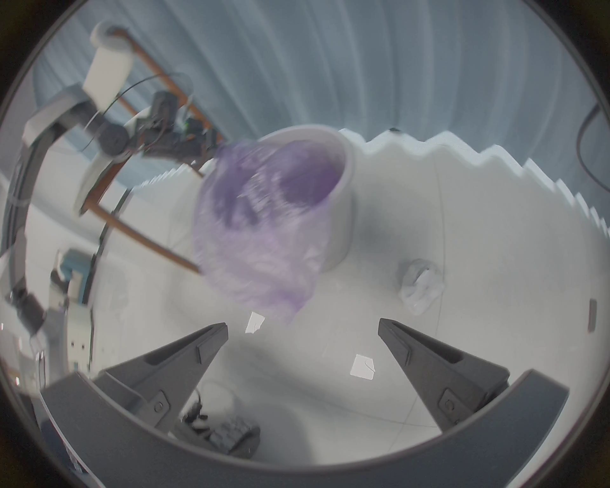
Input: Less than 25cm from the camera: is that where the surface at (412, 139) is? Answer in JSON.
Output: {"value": false}
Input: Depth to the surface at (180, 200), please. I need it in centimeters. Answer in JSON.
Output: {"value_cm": 77.5}
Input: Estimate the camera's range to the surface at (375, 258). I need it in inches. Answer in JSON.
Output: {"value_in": 13.4}
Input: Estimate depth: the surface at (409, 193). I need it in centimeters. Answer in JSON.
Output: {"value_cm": 36.2}
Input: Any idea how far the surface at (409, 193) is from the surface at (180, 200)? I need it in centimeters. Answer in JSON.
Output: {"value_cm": 105.1}
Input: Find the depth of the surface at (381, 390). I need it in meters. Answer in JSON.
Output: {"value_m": 0.235}
